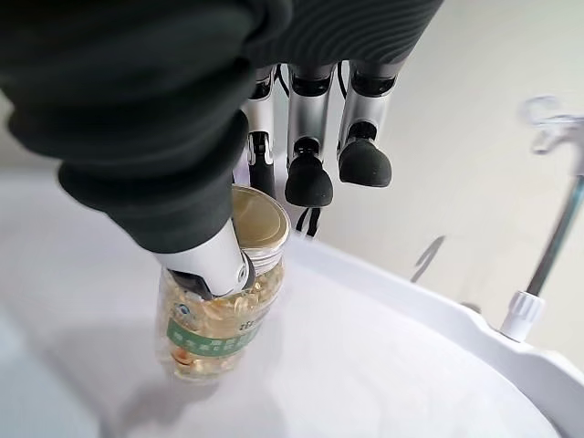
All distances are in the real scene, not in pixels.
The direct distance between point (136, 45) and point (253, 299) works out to 9.9 cm.
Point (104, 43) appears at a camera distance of 3.6 cm.
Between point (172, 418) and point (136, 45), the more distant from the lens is point (172, 418).
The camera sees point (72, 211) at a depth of 32.8 cm.
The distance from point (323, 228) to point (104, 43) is 66.4 cm.
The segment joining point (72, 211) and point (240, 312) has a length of 31.4 cm.
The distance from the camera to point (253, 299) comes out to 11.9 cm.
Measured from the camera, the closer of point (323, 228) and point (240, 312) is point (240, 312).
